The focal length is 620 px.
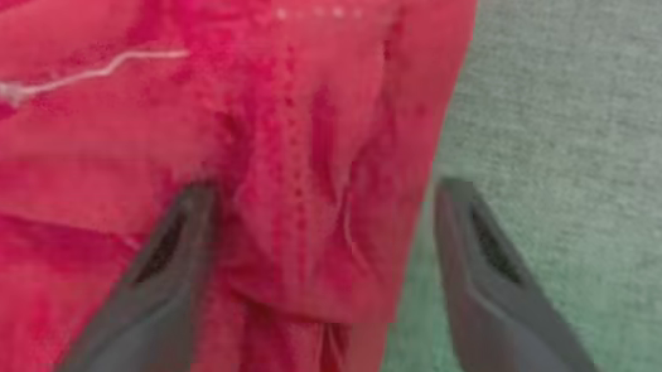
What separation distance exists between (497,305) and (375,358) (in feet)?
0.108

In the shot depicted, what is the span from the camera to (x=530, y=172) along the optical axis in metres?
0.112

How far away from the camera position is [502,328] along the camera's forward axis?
7.8 cm

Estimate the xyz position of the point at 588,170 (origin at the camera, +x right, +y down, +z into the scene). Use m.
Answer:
(0.045, -0.003, 0.112)

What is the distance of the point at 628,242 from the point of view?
4.36 inches

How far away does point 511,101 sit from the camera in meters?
0.114

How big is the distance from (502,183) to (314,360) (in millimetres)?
44

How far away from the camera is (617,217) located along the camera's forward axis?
11.1 cm

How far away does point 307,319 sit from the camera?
102mm

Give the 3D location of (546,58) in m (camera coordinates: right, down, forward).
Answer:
(0.040, -0.024, 0.115)

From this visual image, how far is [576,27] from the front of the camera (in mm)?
116

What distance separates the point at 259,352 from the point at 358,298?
0.71 inches

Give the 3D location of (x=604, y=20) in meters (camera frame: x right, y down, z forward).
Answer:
(0.052, -0.031, 0.116)

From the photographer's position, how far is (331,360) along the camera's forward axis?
10.5cm

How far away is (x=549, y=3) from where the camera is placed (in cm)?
11.6
